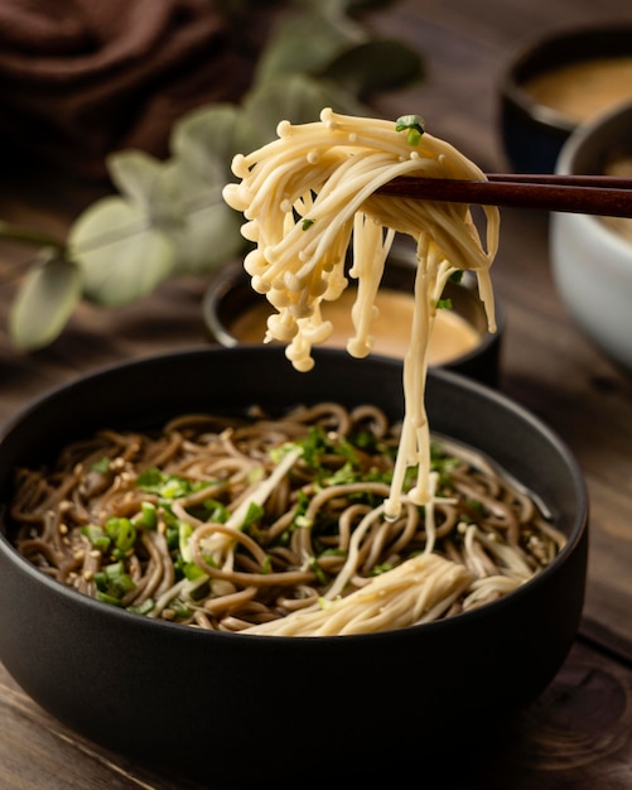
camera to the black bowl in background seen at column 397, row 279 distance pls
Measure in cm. 76.9cm
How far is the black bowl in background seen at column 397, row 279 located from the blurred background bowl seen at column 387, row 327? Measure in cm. 2.4cm
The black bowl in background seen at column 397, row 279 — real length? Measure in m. 0.108m
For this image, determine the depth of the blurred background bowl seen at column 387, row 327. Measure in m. 0.754m
